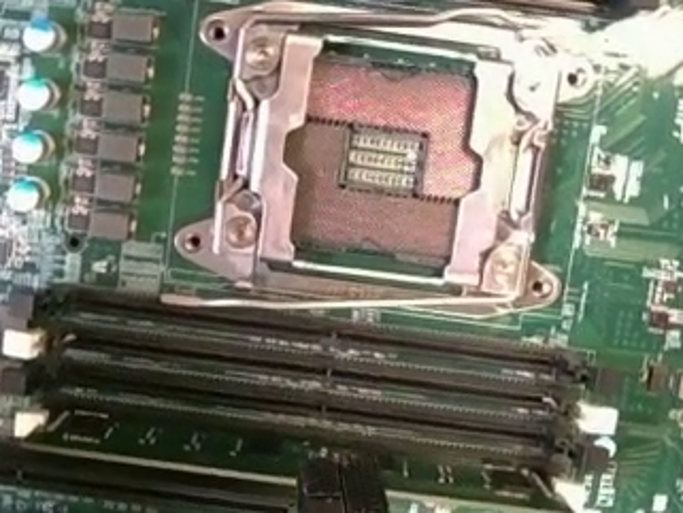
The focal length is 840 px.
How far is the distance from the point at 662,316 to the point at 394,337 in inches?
2.84

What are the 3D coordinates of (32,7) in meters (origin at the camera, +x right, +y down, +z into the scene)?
(-0.081, -0.066, 0.214)

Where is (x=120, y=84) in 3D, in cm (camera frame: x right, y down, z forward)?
(-5.8, -4.5, 21.6)

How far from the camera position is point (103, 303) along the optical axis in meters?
0.22

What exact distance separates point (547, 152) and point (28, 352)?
0.14m

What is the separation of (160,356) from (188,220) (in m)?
0.04

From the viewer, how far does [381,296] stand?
0.739 feet

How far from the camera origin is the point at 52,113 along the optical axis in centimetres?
21.7

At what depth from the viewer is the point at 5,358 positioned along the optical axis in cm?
22.3

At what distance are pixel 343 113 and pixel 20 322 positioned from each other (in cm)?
10.2

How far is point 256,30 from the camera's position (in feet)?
0.70

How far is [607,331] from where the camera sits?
0.23 m

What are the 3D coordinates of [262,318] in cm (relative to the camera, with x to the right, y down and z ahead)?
(-2.1, 1.6, 22.3)

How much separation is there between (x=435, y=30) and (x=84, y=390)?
13.3cm

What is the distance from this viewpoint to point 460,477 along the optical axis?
22.2 cm

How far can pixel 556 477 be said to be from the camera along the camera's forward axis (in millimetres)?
221

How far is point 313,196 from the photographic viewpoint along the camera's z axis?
220 mm

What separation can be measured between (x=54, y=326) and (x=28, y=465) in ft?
0.12
